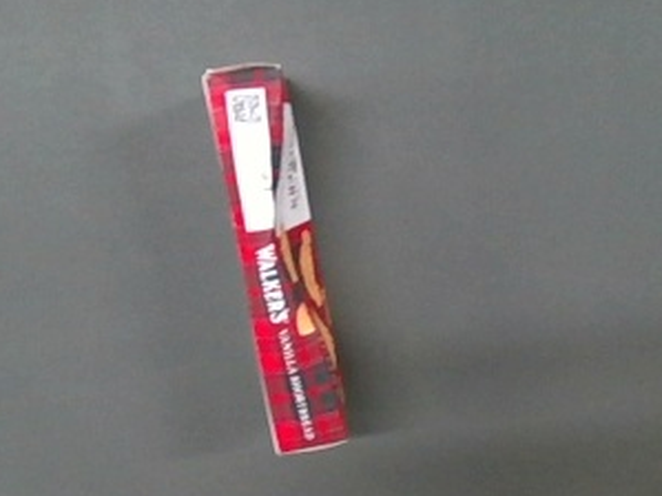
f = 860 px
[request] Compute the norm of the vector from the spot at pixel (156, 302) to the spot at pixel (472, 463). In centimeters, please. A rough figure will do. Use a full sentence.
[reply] The vector from the spot at pixel (156, 302) to the spot at pixel (472, 463) has a length of 24 cm.
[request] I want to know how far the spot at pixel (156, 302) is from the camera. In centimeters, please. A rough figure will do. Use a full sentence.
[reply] From the lens, the spot at pixel (156, 302) is about 56 cm away.
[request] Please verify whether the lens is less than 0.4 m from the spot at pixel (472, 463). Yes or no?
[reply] No
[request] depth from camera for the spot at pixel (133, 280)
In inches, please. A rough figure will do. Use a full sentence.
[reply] The spot at pixel (133, 280) is at a depth of 22 in.
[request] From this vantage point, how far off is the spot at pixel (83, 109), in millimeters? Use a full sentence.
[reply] From the viewpoint of this photo, the spot at pixel (83, 109) is 549 mm away.
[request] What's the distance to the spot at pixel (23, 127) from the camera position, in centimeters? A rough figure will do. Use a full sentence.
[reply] Looking through the camera, the spot at pixel (23, 127) is about 55 cm away.
